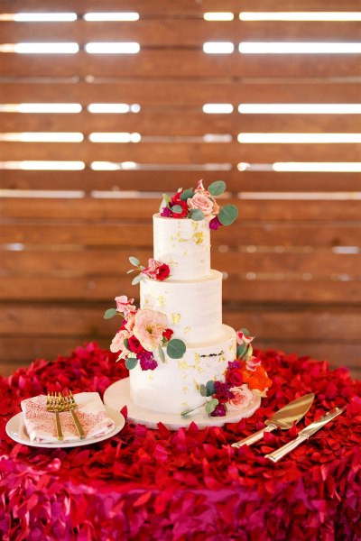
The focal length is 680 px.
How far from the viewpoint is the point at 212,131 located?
11.2 feet

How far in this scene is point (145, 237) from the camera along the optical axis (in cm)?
350

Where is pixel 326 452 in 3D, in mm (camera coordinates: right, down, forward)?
(369, 461, 1712)

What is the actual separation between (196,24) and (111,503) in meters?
2.50

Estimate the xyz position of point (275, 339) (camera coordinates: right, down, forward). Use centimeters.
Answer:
(50, 36, 357)

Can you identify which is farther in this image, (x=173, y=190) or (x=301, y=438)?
(x=173, y=190)

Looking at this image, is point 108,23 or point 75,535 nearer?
point 75,535

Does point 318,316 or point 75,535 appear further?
point 318,316

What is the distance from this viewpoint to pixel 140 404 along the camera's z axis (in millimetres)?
1954

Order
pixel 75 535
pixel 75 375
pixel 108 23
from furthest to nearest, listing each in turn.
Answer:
pixel 108 23 → pixel 75 375 → pixel 75 535

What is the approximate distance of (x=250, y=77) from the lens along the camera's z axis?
339cm

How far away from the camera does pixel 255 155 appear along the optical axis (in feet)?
11.3

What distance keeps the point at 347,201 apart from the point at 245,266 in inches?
24.3

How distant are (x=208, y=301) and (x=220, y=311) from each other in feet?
0.30

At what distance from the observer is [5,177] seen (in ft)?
11.6

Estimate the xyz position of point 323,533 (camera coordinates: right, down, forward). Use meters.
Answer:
(0.35, 0.64, 1.64)

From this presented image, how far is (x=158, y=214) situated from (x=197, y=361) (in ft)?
1.46

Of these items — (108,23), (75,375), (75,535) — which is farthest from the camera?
(108,23)

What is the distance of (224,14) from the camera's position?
332 centimetres

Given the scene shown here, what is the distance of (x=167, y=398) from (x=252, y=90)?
1.97m

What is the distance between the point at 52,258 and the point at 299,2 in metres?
1.78

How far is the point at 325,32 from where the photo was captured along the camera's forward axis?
332 centimetres

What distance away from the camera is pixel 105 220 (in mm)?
3529
